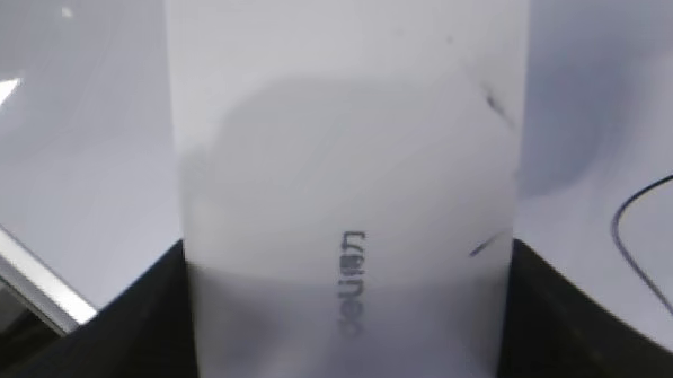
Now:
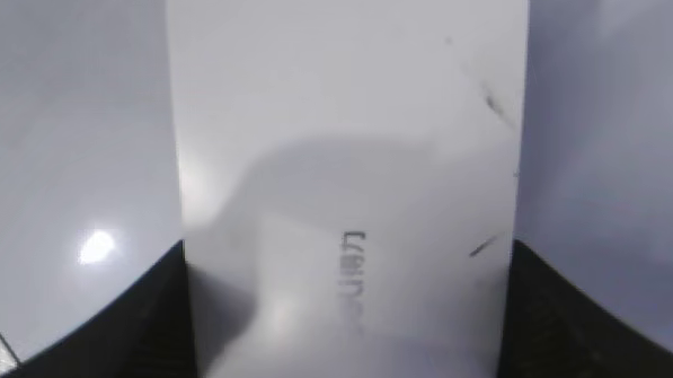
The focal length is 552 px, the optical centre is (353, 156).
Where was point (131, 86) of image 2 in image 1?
[127, 128]
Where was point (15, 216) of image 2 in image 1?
[79, 233]
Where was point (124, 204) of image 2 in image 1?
[144, 205]
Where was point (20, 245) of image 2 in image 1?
[87, 251]
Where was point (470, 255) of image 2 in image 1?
moved
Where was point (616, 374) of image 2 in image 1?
on the gripper
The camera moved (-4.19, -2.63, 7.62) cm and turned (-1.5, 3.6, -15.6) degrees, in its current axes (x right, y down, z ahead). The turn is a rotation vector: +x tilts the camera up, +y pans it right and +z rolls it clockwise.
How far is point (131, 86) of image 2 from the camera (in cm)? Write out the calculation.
Match in image 1: (127, 128)
Lens distortion: small
With the camera's turn undone = (127, 128) rotated by (1.5, -3.6, 15.6) degrees = (104, 46)
Parallax in y = 46 - 86 = -40 px
Pixels from centre = 46 - 156 = -110 px
Depth = (focal length · move down - pixels from centre · move ahead) / parallax = (552 · (-2.63) - (-110) · 7.62) / (-40) = (-1451.76 - (-838.2)) / (-40) = -613.56 / (-40) = 15.3 cm
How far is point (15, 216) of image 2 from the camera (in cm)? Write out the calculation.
Match in image 1: (79, 233)
Lens distortion: small
With the camera's turn undone = (79, 233) rotated by (1.5, -3.6, 15.6) degrees = (26, 137)
Parallax in y = 137 - 216 = -79 px
Pixels from centre = 137 - 156 = -19 px
Depth = (focal length · move down - pixels from centre · move ahead) / parallax = (552 · (-2.63) - (-19) · 7.62) / (-79) = (-1451.76 - (-144.78)) / (-79) = -1306.98 / (-79) = 16.5 cm
